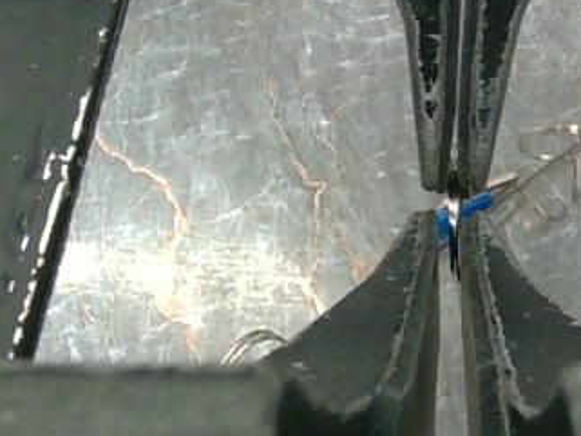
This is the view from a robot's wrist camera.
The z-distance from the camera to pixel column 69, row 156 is 39.9 centimetres.
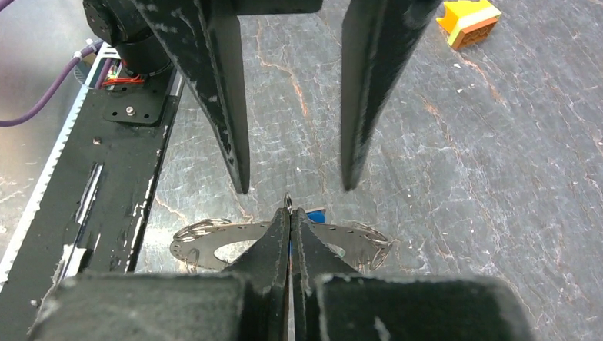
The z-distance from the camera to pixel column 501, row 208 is 38.5 centimetres.
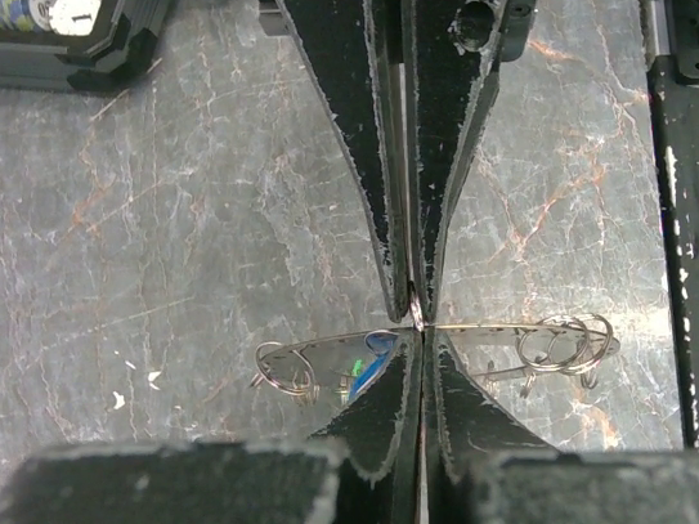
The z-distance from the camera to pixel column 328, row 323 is 36.5 centimetres.
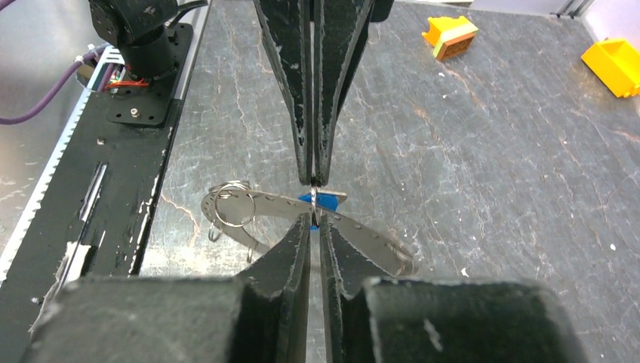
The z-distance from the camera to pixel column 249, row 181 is 39.3 centimetres.
